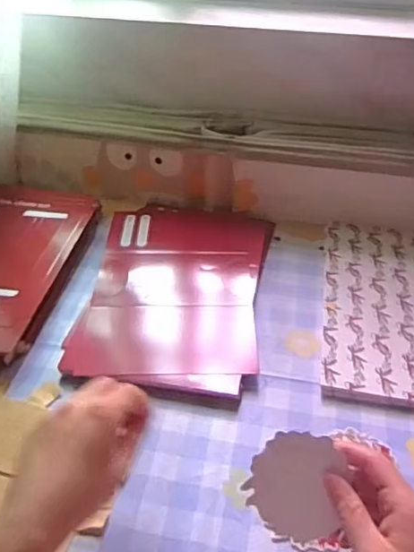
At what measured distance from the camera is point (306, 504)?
39.8 cm

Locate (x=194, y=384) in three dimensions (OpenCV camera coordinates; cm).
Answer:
(-1.1, 9.6, 52.9)

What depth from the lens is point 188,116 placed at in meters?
0.724

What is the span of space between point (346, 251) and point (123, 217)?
0.286 metres

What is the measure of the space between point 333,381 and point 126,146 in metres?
0.394

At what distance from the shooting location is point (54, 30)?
2.463ft

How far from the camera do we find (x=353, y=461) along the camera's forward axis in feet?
1.291

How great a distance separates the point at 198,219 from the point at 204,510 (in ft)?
1.256

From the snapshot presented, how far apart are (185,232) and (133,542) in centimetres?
37.8

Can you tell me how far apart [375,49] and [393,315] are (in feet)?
2.673

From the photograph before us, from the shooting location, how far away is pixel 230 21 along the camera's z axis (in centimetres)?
70.7

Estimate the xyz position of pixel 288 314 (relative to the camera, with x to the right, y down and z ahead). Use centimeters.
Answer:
(8.8, 3.6, 59.8)

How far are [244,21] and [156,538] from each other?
2.005 ft

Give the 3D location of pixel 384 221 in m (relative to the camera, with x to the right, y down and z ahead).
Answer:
(0.261, -0.083, 0.788)

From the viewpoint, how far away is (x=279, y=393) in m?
0.531

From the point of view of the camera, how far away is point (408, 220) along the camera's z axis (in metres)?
0.771

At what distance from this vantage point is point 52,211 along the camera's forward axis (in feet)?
2.296

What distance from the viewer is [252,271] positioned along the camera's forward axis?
63.9cm
